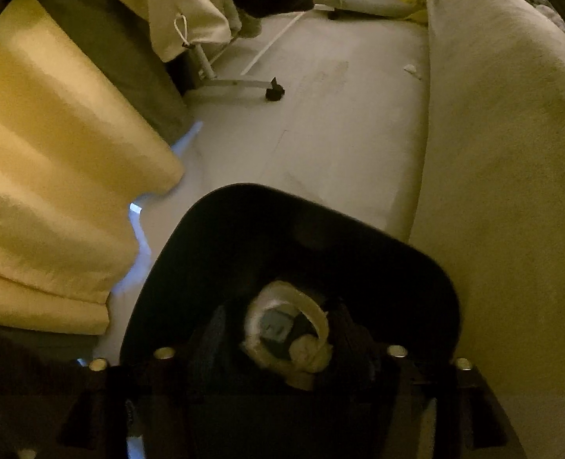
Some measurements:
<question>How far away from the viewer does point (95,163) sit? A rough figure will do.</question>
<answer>About 34cm</answer>
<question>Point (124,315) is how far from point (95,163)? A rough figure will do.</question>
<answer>About 36cm</answer>
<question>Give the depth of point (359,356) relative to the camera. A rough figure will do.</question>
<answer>About 7cm</answer>
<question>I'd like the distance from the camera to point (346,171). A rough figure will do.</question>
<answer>About 47cm</answer>
